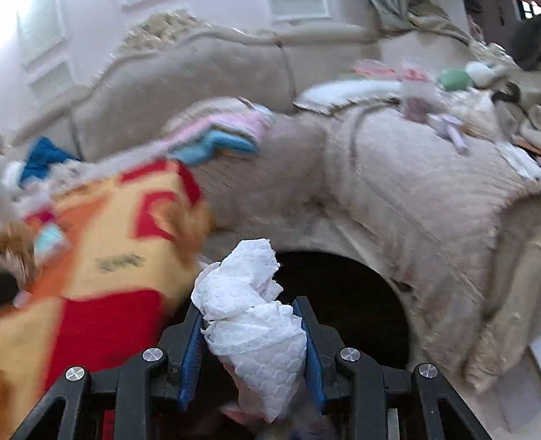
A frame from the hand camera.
Answer this for the image: the spot at pixel (300, 332) closer to the camera than the spot at pixel (390, 294)? Return a boolean.
True

Estimate depth: the spot at pixel (400, 174). Answer in a sentence.
The spot at pixel (400, 174) is at a depth of 67.2 cm.

Roughly how far is the spot at pixel (400, 174) from the spot at pixel (243, 131) in the actual scene? Answer in a sentence.
The spot at pixel (400, 174) and the spot at pixel (243, 131) sit about 59.4 cm from each other.

Would you say the spot at pixel (311, 41) or the spot at pixel (416, 151) is farther from the camera? Answer in a sentence.
Of the spot at pixel (311, 41) and the spot at pixel (416, 151), the one sitting further away is the spot at pixel (311, 41).

What distance separates the spot at pixel (243, 131) from the camera? Answer in a sentence.
In camera coordinates, the spot at pixel (243, 131) has a depth of 97.9 cm.

